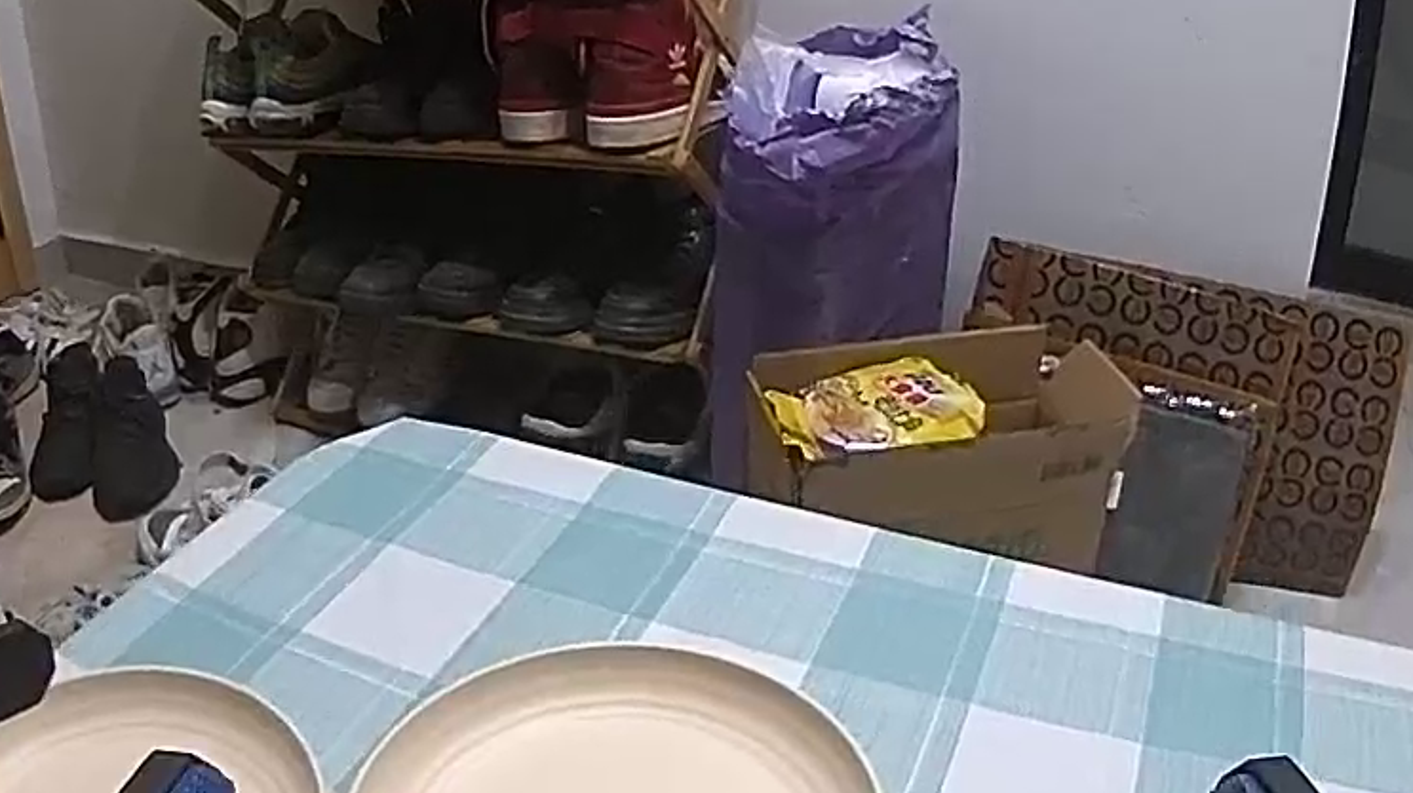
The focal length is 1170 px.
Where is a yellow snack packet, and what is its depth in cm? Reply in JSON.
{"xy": [873, 407], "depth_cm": 100.2}
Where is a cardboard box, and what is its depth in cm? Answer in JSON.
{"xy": [1031, 485], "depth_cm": 99.5}
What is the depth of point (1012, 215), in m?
1.270
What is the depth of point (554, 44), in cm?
110.6
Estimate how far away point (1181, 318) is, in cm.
118.4
